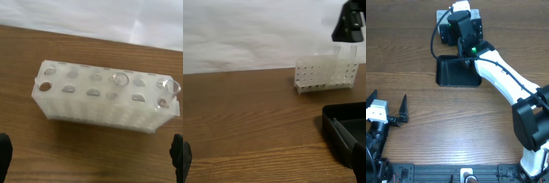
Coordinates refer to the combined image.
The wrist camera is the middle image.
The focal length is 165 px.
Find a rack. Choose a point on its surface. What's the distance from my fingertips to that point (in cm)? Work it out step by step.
Where the fingertips would meet: pixel (270, 153), depth: about 9.6 cm
Rack: pixel (327, 75), depth: about 46.9 cm
Ahead = object depth - fingertip depth = 46.9 - 9.6 = 37.3 cm
Right of the fingertips: about 16.3 cm
Down from the fingertips: about -8.3 cm
Distance = sqrt(ahead^2 + right^2 + down^2) = sqrt(37.3^2 + 16.3^2 + (-8.3)^2) = 41.5 cm
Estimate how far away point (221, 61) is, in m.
0.601
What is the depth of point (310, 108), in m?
0.421
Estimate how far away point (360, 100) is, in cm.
45.1
